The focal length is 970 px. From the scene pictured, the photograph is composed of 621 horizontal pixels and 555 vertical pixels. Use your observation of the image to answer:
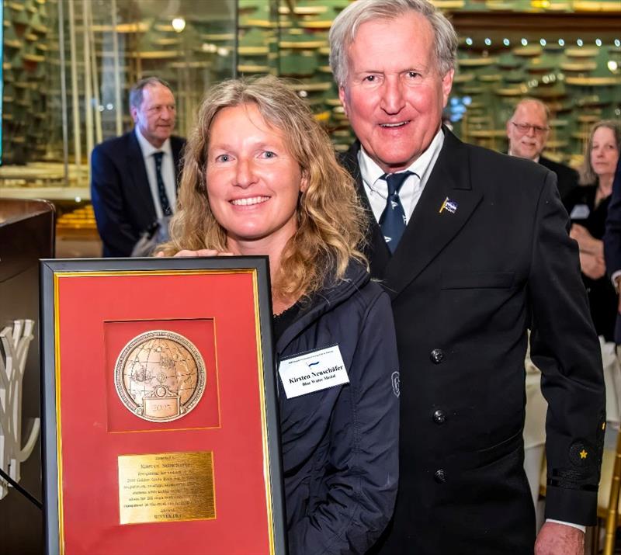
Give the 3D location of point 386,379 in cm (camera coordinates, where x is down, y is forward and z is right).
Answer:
(17, 157, 12)

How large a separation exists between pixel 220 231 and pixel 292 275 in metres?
0.23

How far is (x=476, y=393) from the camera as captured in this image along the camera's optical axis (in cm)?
189

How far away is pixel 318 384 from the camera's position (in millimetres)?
1546

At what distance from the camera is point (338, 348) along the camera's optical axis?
1.57 metres

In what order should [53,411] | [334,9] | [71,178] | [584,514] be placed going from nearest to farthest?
[53,411] < [584,514] < [71,178] < [334,9]

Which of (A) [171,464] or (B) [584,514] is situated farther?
(B) [584,514]

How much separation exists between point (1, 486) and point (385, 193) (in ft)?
3.08

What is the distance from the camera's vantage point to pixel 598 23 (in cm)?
830

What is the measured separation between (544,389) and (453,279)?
0.29 m

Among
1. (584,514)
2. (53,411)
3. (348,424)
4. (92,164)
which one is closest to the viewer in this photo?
(53,411)

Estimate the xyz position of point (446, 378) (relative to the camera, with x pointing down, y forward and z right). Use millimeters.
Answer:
(196, 1882, 265)

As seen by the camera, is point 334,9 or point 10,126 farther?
point 334,9

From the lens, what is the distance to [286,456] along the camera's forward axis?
1.55 metres

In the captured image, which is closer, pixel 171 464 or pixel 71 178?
pixel 171 464

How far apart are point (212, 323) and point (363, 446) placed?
1.10ft

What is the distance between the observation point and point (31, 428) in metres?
2.09

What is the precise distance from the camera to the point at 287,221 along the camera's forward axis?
5.79 feet

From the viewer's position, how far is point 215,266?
142cm

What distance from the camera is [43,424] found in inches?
51.6

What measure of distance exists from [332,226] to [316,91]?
6290 millimetres

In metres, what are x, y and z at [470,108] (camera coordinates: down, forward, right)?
(-1.45, 8.32, 1.38)

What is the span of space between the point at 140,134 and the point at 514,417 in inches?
160
